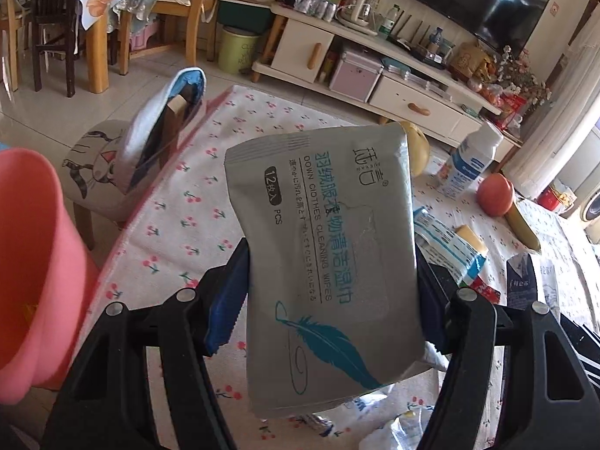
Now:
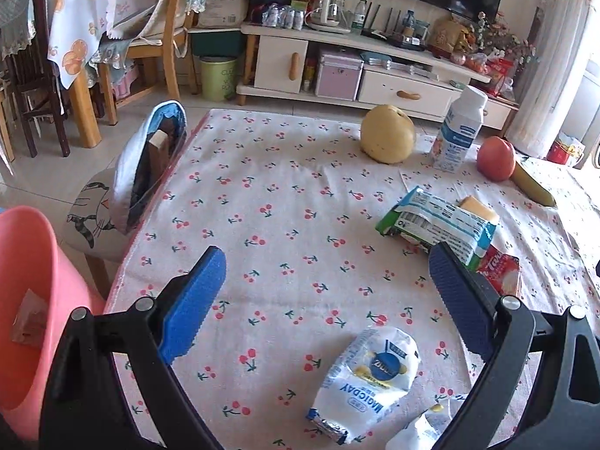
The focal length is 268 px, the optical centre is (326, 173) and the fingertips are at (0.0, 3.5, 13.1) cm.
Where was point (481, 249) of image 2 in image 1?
[469, 278]
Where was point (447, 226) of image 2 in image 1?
[444, 251]
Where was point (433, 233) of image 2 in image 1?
[430, 255]
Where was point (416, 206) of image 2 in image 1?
[419, 226]
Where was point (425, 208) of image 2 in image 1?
[427, 230]
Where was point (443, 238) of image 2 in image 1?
[438, 261]
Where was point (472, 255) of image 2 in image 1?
[460, 281]
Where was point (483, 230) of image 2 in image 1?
[474, 261]
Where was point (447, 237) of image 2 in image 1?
[442, 261]
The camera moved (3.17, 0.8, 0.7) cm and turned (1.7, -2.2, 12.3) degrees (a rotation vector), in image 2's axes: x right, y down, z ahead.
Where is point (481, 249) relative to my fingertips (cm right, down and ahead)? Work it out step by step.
In image 1: (469, 278)
Lens distortion: too large to triangulate
Depth ≈ 23.7 cm
Right of the camera ≈ 16.1 cm
Down from the camera ≈ 7.9 cm
From the fingertips = (right, down, depth) - fingertips = (16.1, 7.9, 23.7) - (0.0, 3.5, 13.1) = (16.1, 4.4, 10.6) cm
Is that point where the fingertips would close? no
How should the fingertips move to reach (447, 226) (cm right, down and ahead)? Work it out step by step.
In image 1: (444, 251)
Lens distortion: too large to triangulate
Depth ≈ 25.1 cm
Right of the camera ≈ 12.4 cm
Down from the camera ≈ 5.4 cm
From the fingertips = (right, down, depth) - fingertips = (12.4, 5.4, 25.1) - (0.0, 3.5, 13.1) = (12.4, 1.9, 12.0) cm
Is that point where the fingertips would close? no
